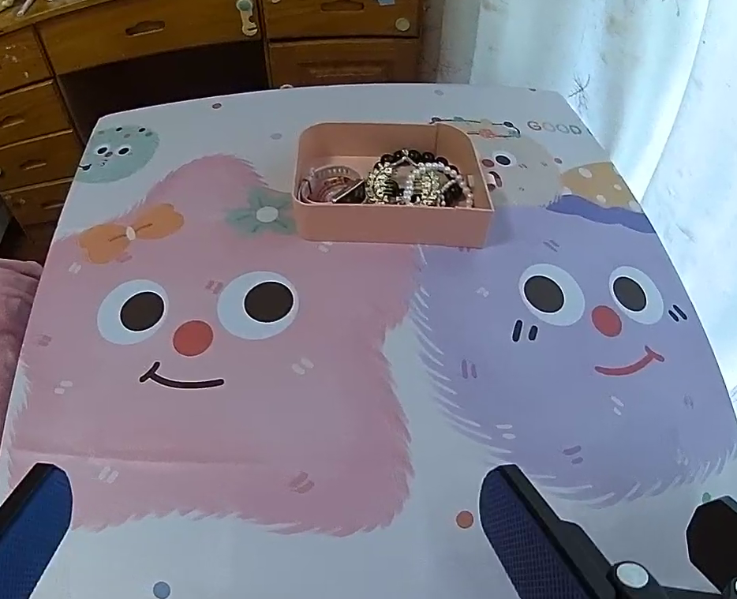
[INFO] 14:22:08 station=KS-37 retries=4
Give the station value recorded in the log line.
The station recorded in the log line is KS-37.

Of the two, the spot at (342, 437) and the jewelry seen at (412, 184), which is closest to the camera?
Pretty sure it's the spot at (342, 437).

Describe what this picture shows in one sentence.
A pink box holding beaded bracelets and other jewelry sits on a surface printed with fuzzy cartoon faces, with wooden drawers behind it and dark gripper jaws at the bottom edge.

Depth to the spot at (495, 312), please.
About 413 millimeters from the camera.

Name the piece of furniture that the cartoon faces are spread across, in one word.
Table

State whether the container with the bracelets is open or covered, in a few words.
Open, with no lid on

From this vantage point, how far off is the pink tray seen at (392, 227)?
I'd estimate 432 millimeters.

